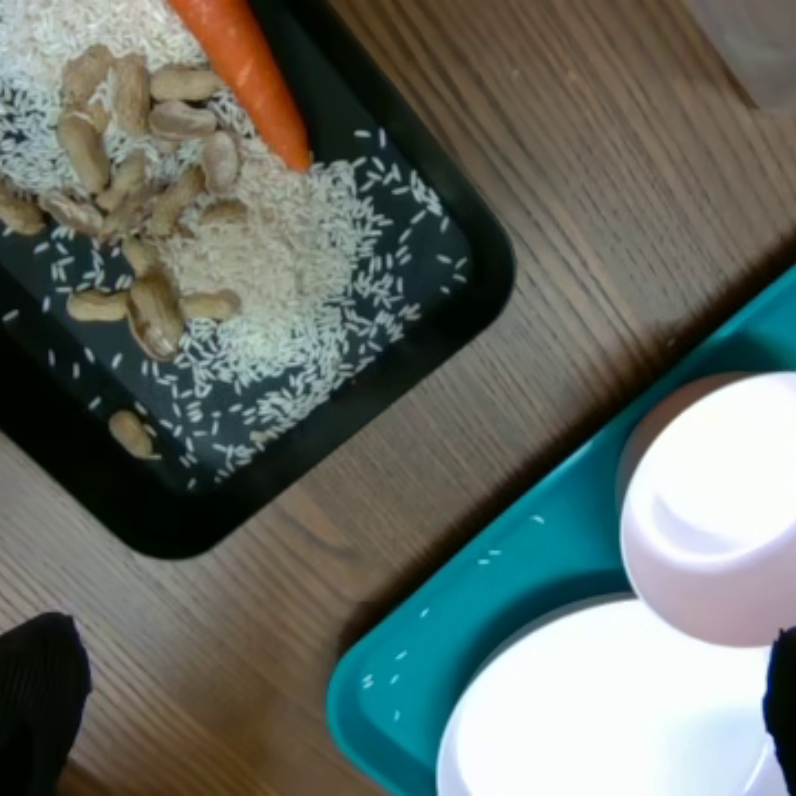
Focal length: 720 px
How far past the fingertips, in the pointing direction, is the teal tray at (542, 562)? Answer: 7.7 inches
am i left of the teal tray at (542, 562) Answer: yes
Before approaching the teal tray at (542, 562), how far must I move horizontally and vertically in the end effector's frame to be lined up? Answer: right 2.1 inches, down 5.6 inches
